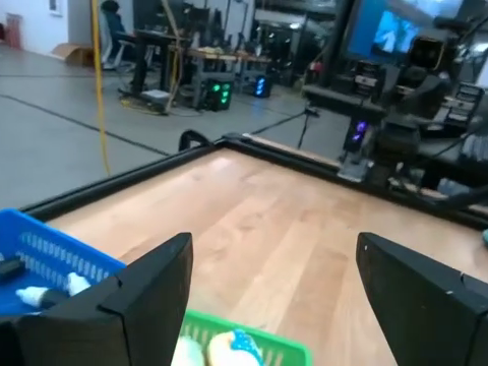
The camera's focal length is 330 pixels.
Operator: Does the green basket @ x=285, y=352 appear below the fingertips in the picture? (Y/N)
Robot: Y
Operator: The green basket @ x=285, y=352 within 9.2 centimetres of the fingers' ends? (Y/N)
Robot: N
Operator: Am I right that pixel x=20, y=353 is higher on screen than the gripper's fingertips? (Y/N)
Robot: N
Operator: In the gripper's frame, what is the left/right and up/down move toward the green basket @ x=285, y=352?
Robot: 0.019 metres right; 0.136 metres down
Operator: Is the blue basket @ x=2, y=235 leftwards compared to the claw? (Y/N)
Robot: Y
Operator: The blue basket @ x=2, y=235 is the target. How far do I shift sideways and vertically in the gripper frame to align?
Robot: 0.236 metres left; 0.092 metres down
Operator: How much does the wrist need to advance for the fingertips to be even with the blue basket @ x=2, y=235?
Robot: 0.174 metres
